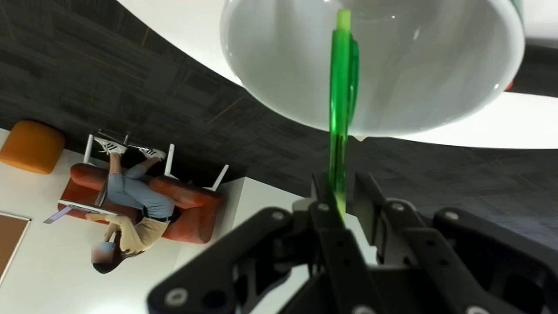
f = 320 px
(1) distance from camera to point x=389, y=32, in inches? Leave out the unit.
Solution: 8
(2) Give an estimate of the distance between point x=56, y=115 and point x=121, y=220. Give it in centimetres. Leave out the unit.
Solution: 133
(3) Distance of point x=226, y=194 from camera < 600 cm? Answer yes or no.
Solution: yes
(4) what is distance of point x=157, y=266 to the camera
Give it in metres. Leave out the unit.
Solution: 4.75
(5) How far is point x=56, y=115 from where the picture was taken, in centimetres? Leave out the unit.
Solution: 342
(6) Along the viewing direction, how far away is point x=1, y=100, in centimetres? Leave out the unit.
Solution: 327
